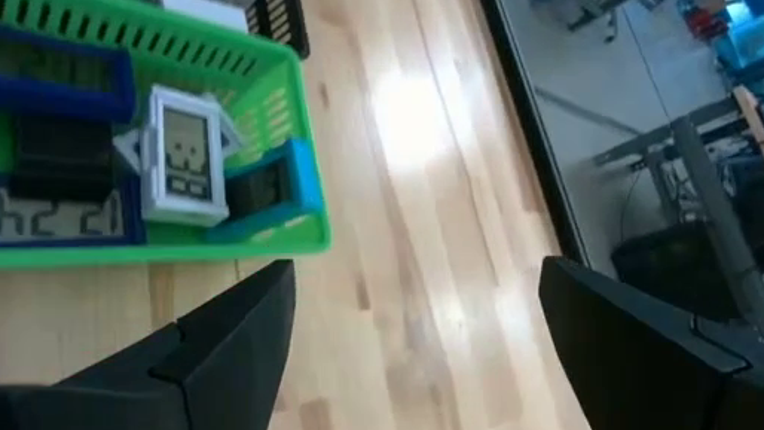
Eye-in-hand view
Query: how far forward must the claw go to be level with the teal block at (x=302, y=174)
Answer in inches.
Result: 4.6
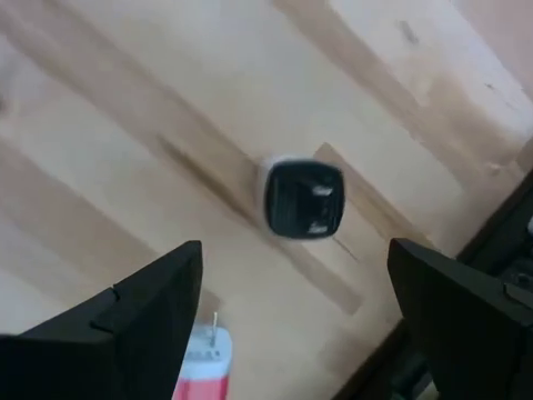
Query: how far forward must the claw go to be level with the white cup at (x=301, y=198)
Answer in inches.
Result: 1.1
